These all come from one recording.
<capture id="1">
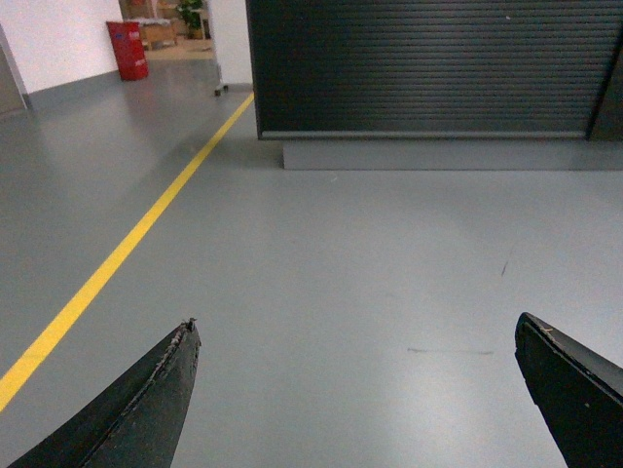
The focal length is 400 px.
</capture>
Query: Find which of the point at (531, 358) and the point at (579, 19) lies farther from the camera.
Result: The point at (579, 19)
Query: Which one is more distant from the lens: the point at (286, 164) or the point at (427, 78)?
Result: The point at (286, 164)
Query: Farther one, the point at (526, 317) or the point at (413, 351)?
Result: The point at (413, 351)
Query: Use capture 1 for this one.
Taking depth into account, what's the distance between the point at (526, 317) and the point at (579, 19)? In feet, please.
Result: 5.7 ft
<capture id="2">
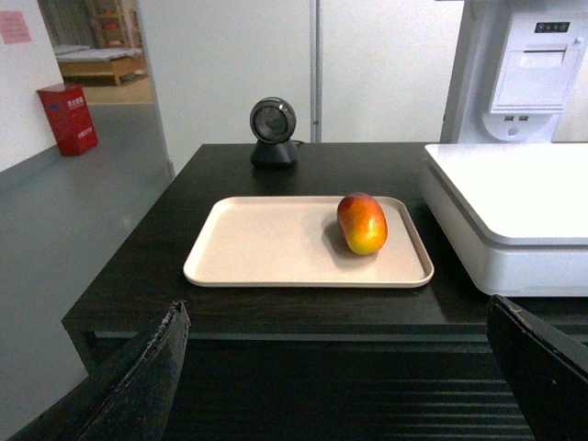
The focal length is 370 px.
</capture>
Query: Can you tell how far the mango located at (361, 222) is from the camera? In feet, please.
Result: 1.5 ft
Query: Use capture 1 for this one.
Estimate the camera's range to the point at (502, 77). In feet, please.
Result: 4.9 ft
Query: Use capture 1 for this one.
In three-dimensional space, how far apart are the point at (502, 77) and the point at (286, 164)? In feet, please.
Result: 3.1 ft
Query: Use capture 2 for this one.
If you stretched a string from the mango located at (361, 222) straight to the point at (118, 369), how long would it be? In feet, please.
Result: 1.3 ft
